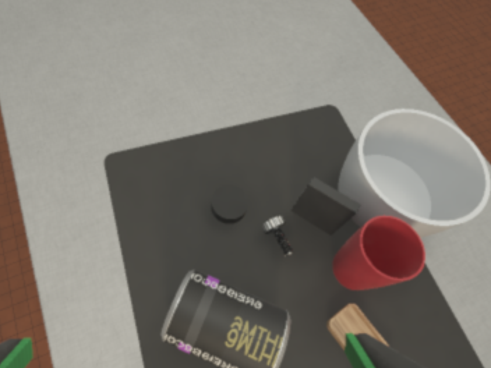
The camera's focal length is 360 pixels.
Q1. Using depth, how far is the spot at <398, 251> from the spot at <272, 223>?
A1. 14 cm.

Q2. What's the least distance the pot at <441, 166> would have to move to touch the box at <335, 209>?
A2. 2 cm.

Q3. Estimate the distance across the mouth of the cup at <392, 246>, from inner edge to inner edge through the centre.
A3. 6 cm.

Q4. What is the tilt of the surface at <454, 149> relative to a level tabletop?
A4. 87 degrees.

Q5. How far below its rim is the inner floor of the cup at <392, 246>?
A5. 9 cm.

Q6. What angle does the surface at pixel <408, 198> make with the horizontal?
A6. 0 degrees.

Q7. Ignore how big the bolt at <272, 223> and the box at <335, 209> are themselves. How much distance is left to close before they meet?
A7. 2 cm.

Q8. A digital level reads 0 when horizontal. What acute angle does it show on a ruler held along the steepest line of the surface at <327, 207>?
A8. 90 degrees.

